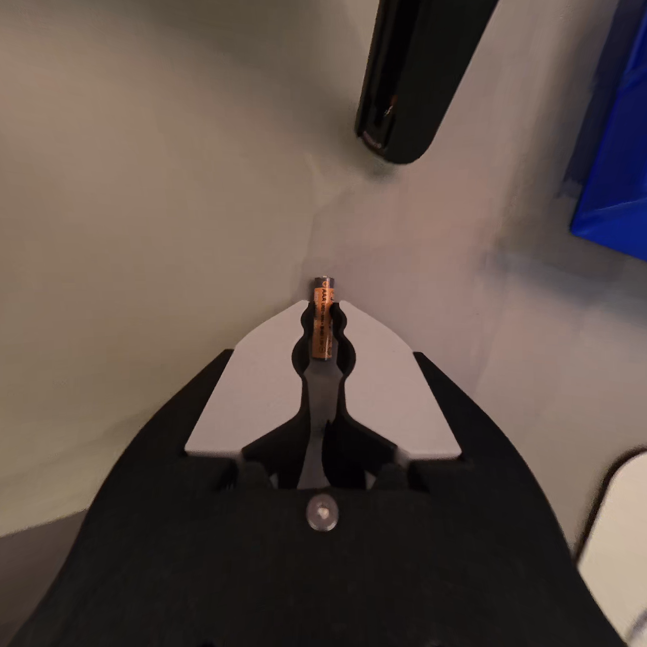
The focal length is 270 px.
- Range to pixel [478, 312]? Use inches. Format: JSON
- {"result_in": 6.0}
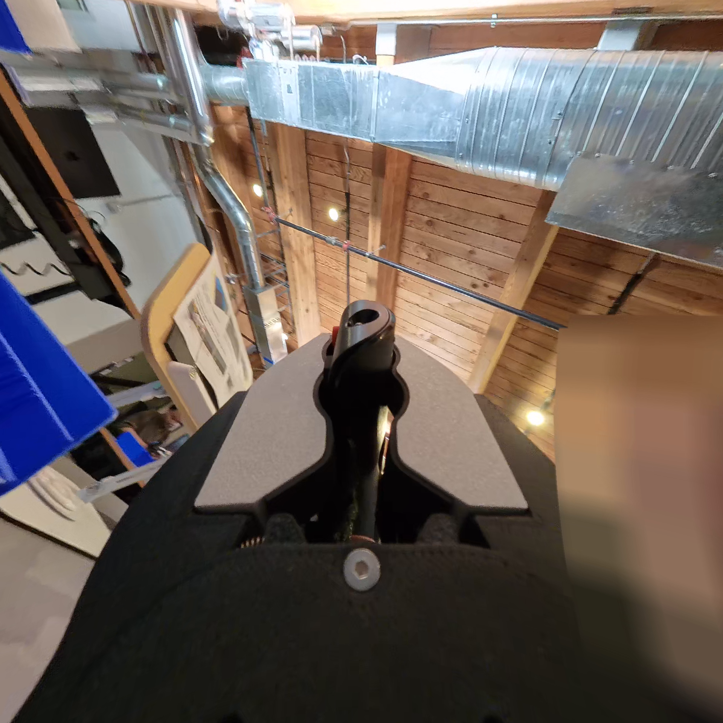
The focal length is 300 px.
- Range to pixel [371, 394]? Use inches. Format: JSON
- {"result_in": 3.9}
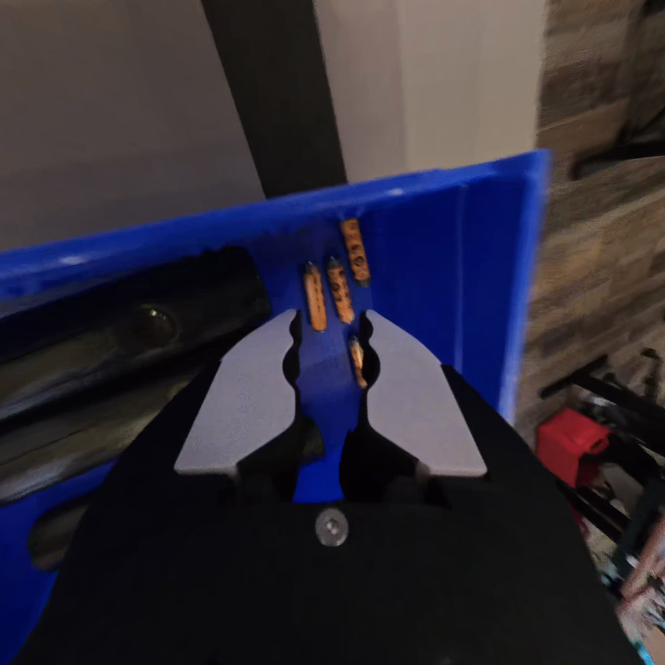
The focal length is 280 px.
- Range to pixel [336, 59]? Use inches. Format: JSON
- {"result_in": 5.4}
